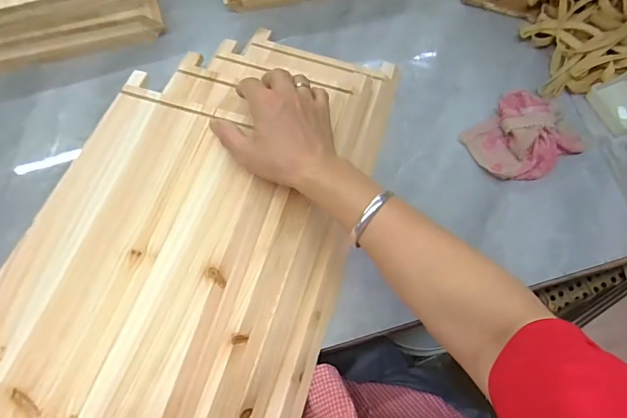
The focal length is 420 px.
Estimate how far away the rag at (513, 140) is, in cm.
50.4
